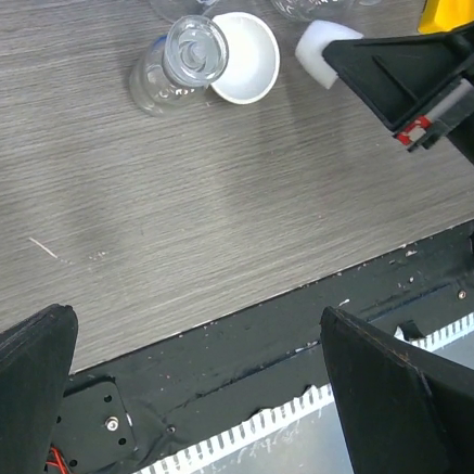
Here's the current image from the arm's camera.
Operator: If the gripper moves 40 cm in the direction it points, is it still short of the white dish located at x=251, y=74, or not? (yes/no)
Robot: No.
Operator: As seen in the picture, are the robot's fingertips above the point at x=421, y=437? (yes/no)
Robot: Yes.
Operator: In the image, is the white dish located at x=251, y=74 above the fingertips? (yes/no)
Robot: Yes.
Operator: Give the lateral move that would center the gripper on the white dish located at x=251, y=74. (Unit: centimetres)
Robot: Right by 4.0 cm.
